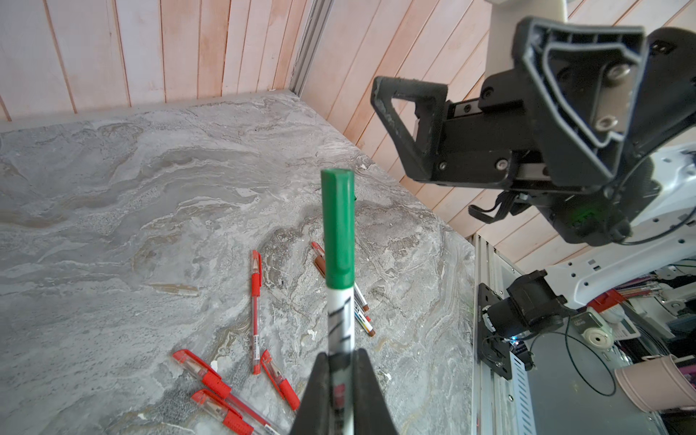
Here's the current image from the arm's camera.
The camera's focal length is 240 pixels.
what depth is the marker pen at (341, 320) at
Answer:
7.4 cm
How much more distant than pixel (153, 354) is pixel (439, 313)?
Answer:
22.6 cm
Report the depth value at pixel (138, 137).
Answer:
37.4 cm
Of the two, pixel (248, 116) and pixel (627, 336), which one is farther back?
Answer:
Pixel (627, 336)
Tell me the distance from the camera to pixel (178, 359).
Answer:
23.8 cm
Estimate the camera's range to pixel (166, 18).
Answer:
39.3 cm
